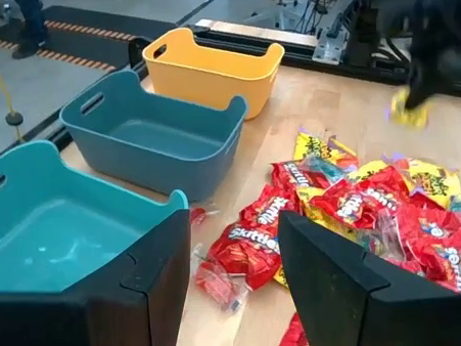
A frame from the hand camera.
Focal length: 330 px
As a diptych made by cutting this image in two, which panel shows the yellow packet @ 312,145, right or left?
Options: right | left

right

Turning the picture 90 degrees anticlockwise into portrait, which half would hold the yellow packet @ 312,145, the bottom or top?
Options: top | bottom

top

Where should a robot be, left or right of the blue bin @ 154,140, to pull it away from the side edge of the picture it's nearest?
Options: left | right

right

